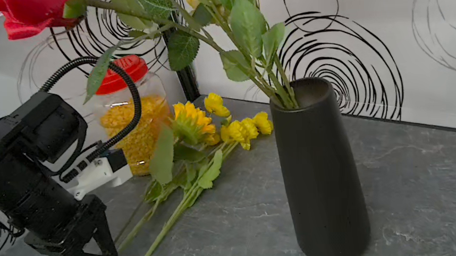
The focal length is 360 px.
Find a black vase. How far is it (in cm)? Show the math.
Pixel: (316, 156)
Edge pixels: (283, 179), (354, 163)
Apparent size = √((354 − 283)² + (179 − 163)²) = 73 px
Physical size ≈ 8.4 cm
Distance from the camera = focal length × physical size / apparent size = 360 × 8.4 / 73 = 41.4 cm
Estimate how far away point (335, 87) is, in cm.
75.9
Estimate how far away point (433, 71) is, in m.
0.622
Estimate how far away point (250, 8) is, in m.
0.350
